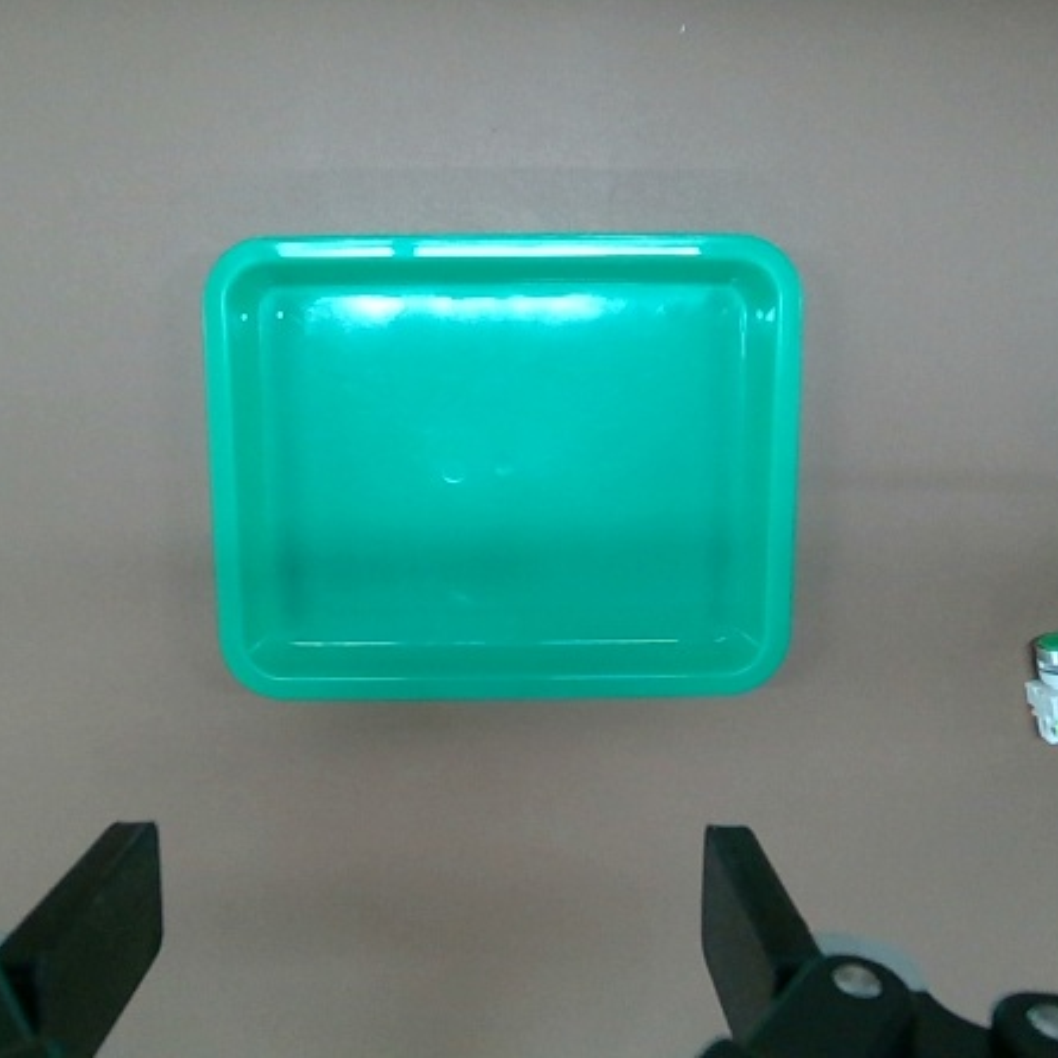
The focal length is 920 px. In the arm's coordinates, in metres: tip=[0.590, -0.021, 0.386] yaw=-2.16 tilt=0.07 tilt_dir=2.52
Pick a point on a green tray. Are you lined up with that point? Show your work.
Green tray: at (502, 457)
Where the gripper would land: (477, 496)
Error right in the picture ≈ 0.015 m
Error up in the picture ≈ 0.022 m
Picture right, in the arm's axes = (cos(yaw), sin(yaw)) = (cos(-2.16), sin(-2.16)) = (-0.556, -0.831)
Picture up, in the arm's axes = (-sin(yaw), cos(yaw)) = (0.831, -0.556)
Move = error right · picture right + error up · picture up = 0.015 · (-0.556, -0.831) + 0.022 · (0.831, -0.556) = (0.010, -0.025) m
Target = tip + move = (0.590, -0.021) + (0.010, -0.025) = (0.600, -0.046) m
Length of the move = √(0.010² + (-0.025)²) = 0.027 m
Lined up (within 0.02 m)? 0.027 ≥ 0.02, so no
